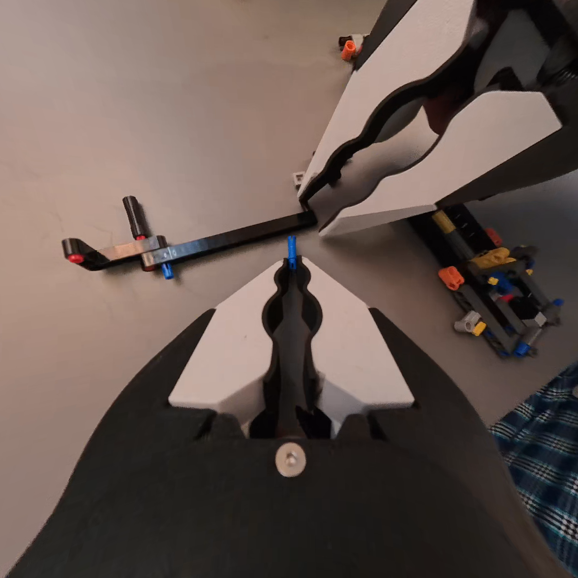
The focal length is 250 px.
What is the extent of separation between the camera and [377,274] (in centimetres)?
16.4

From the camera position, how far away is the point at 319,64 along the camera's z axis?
0.579ft

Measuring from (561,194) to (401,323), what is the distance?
0.599 feet

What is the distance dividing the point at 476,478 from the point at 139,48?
0.826ft

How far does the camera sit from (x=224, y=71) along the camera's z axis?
0.163m

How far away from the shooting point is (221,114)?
15.9 cm

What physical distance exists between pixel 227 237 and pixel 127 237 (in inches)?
2.18

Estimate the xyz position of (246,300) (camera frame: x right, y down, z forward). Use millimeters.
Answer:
(-17, 5, 99)

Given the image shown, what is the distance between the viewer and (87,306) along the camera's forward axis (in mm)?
133

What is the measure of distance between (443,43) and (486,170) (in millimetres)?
48

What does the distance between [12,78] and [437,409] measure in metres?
0.254

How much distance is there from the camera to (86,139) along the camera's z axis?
0.470 ft

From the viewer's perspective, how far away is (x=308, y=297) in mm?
101

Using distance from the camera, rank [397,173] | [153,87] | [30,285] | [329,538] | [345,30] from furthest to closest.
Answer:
[345,30], [153,87], [30,285], [397,173], [329,538]

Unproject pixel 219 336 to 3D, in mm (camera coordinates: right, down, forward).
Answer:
(-23, 16, 83)

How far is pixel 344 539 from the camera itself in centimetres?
4.0

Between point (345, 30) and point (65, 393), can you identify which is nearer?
point (65, 393)

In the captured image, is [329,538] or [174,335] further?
[174,335]

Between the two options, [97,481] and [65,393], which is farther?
[65,393]

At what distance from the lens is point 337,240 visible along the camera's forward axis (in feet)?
0.532

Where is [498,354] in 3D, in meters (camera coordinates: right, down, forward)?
(0.145, 0.045, 0.171)

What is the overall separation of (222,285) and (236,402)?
9.0cm

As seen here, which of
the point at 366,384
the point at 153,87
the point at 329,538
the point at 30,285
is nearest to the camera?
the point at 329,538
